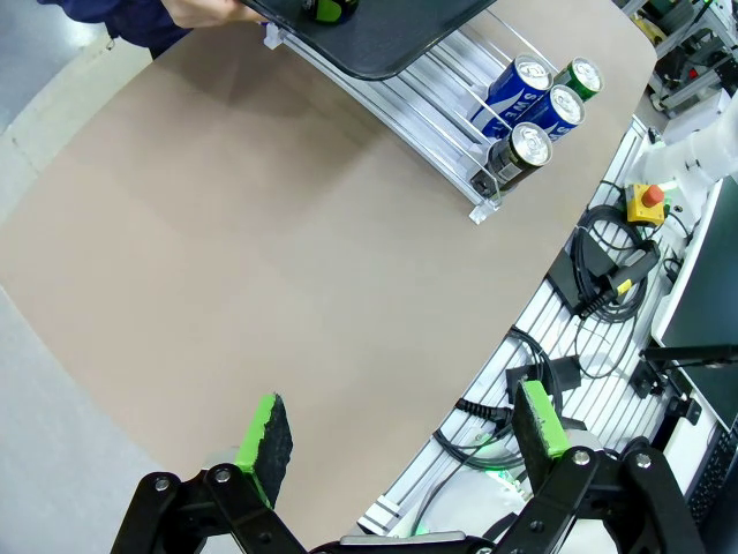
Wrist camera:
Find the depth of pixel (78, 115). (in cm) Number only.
122.6
